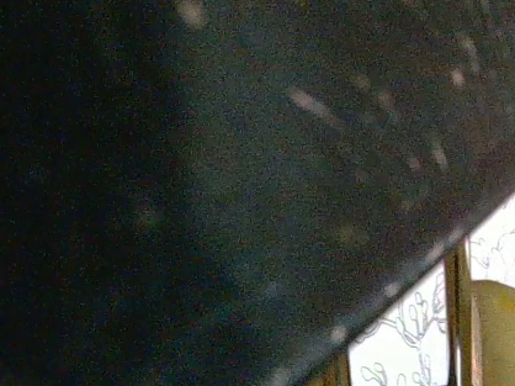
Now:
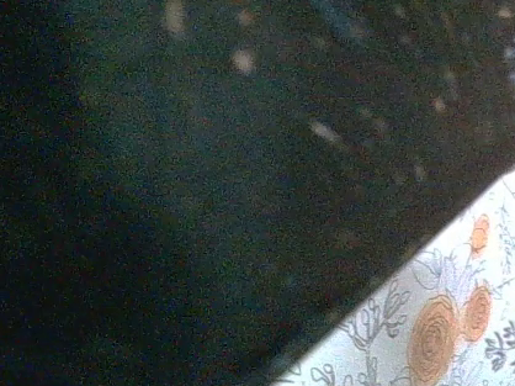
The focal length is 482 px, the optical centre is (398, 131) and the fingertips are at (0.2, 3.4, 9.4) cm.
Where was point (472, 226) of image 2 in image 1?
out of view
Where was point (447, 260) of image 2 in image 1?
[495, 250]
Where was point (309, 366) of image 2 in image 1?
[358, 366]
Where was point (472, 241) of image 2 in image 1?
out of view
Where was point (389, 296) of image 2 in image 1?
[437, 289]
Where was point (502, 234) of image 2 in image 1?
out of view
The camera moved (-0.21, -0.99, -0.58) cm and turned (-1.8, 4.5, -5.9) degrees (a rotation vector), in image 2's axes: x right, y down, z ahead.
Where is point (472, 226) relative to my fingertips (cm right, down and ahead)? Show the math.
Same point in image 1: out of view, so can't triangulate
Depth by eye: about 22.7 cm
Right of the camera = (x - centre x) * depth / focal length = (472 - 398) * 22.7 / 482 = 3.5 cm
Down from the camera = (y - centre y) * depth / focal length = (226 - 131) * 22.7 / 482 = 4.5 cm
Offset = (right, down, depth) - fingertips = (3.5, 4.5, 22.7) - (0.2, 3.4, 9.4) = (3.3, 1.1, 13.3) cm
Between the fingers? no
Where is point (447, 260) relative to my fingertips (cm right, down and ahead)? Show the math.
Same point in image 1: (495, 250)
Lens distortion: small
Without the rotation = (495, 250) rotated by (1.8, -4.5, 5.9) degrees = (444, 240)
Shift in y = 240 - 260 = -20 px
Pixels from centre = 240 - 131 = 109 px
Depth = (focal length * move down - pixels from centre * move ahead) / shift = (482 * (-0.99) - 109 * (-0.58)) / (-20) = (-477.18 - (-63.22)) / (-20) = -413.96 / (-20) = 20.7 cm
Right of the camera = (x - centre x) * depth / focal length = (447 - 398) * 20.7 / 482 = 2.1 cm
Down from the camera = (y - centre y) * depth / focal length = (260 - 131) * 20.7 / 482 = 5.5 cm
Offset = (right, down, depth) - fingertips = (2.1, 5.5, 20.7) - (0.2, 3.4, 9.4) = (1.9, 2.1, 11.3) cm
Between the fingers? no
